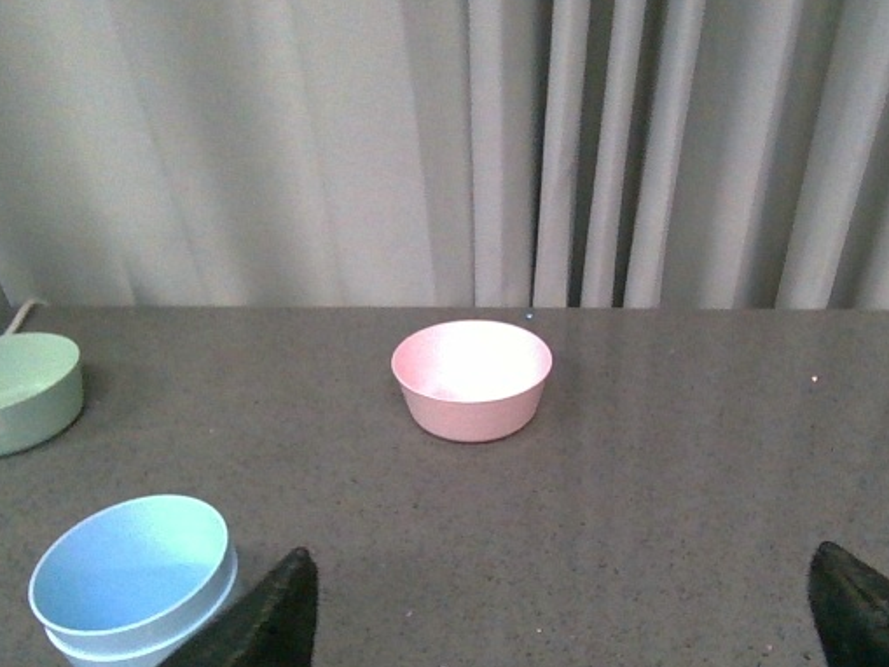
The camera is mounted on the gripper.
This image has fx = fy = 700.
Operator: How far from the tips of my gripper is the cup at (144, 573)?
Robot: 29.4cm
